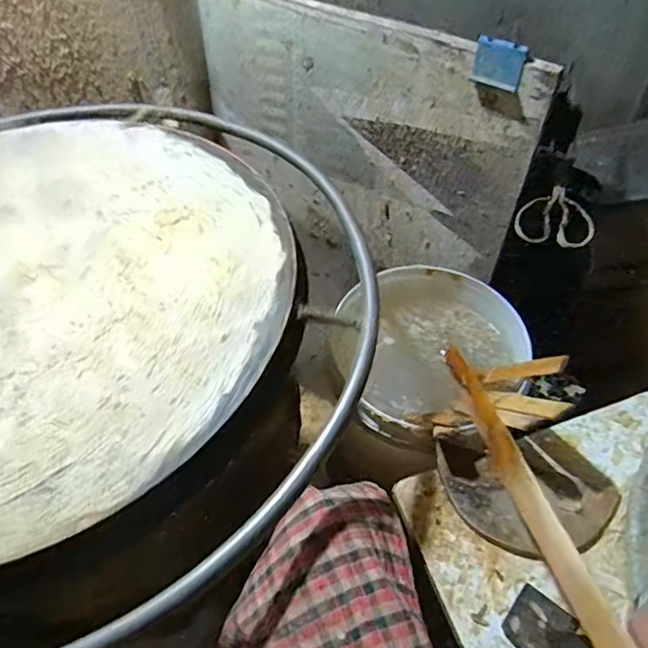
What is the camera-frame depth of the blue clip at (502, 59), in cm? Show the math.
Edges: (474, 57), (523, 70)
Actual size across the view ~ 6.7 cm
Size in the image = sqrt((523 - 474)**2 + (70 - 57)**2) = 51 px
Focal length ~ 570 px
Distance from the camera = focal length * actual size / size in the image = 570 * 6.7 / 51 = 74.9 cm
